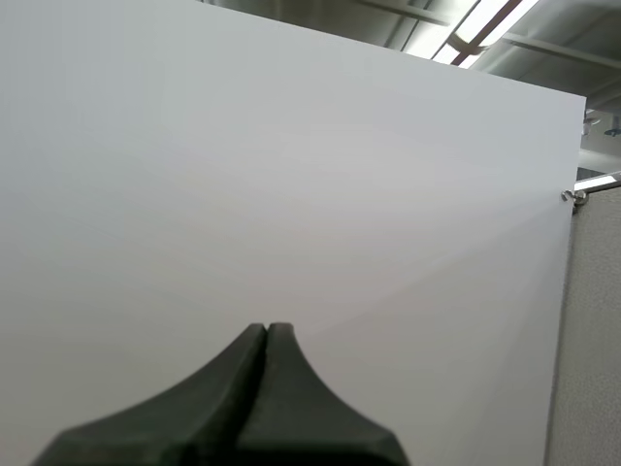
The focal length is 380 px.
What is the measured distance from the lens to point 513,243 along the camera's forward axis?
53.4 centimetres

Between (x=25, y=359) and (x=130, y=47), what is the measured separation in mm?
414

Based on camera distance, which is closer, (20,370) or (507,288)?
(20,370)

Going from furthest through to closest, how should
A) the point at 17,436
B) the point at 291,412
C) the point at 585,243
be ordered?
1. the point at 585,243
2. the point at 17,436
3. the point at 291,412

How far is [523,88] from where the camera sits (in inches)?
21.36

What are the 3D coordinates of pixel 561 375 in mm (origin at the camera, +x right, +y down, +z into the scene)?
(346, 193, 518)

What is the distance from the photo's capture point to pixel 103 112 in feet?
1.559

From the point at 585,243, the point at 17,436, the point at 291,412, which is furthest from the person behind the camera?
the point at 585,243

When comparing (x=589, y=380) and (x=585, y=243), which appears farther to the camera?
(x=585, y=243)

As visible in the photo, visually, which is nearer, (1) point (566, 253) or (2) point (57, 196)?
(2) point (57, 196)

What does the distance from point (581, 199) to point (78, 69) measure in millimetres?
709

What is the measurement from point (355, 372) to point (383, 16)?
2.204 meters

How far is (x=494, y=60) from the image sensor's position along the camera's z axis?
7.277ft

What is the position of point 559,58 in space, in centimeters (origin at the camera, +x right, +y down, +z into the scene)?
(135.4, -98.0, 204.7)

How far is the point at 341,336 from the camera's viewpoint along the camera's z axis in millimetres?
499

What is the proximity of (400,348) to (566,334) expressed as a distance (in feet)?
0.783

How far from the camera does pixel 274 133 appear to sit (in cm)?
49.7

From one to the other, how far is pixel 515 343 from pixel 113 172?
0.591m

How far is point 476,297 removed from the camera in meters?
0.524

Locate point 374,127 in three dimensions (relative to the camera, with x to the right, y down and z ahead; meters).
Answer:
(0.083, -0.149, 0.513)

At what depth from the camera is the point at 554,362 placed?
1.746 feet

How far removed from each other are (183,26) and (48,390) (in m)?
0.492

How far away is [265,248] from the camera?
0.491 metres
